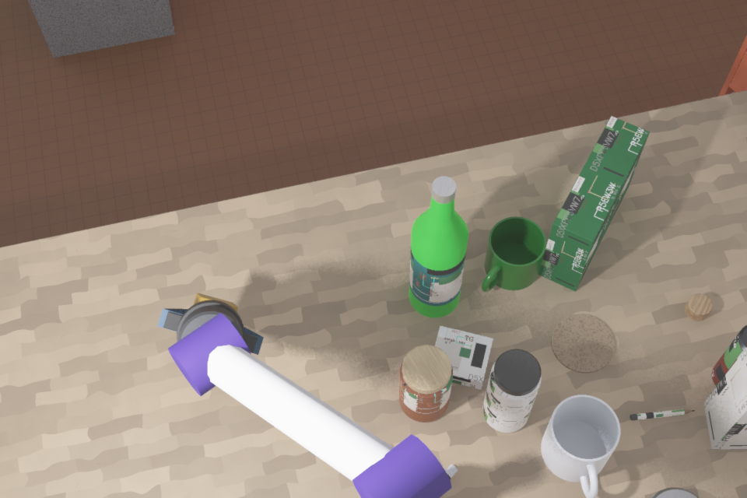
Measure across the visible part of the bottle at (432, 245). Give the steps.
True size ≈ 7.3 cm
Edges: (411, 244), (466, 248)
Size in the image = √((466 - 411)² + (248 - 244)²) = 55 px
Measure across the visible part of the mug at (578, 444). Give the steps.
True size ≈ 12.1 cm
Edges: (564, 479), (597, 398)
Size in the image = √((597 - 564)² + (479 - 398)²) = 87 px
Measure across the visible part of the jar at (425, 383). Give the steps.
True size ≈ 6.9 cm
Edges: (399, 383), (451, 383)
Size in the image = 451 - 399 = 52 px
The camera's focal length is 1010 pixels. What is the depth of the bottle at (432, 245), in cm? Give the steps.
Distance = focal length · true size / size in the image = 1010 · 7.3 / 55 = 134.1 cm
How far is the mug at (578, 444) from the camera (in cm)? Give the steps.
Distance = focal length · true size / size in the image = 1010 · 12.1 / 87 = 140.5 cm
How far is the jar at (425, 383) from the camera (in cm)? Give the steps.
Distance = focal length · true size / size in the image = 1010 · 6.9 / 52 = 134.0 cm
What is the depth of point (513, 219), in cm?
149.1
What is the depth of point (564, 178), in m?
1.613
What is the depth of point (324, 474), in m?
1.385
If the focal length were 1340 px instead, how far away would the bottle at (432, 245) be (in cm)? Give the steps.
Distance = focal length · true size / size in the image = 1340 · 7.3 / 55 = 177.9 cm
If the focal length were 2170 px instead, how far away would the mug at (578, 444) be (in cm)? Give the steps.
Distance = focal length · true size / size in the image = 2170 · 12.1 / 87 = 301.8 cm
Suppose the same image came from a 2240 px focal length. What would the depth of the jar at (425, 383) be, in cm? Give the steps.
Distance = focal length · true size / size in the image = 2240 · 6.9 / 52 = 297.2 cm
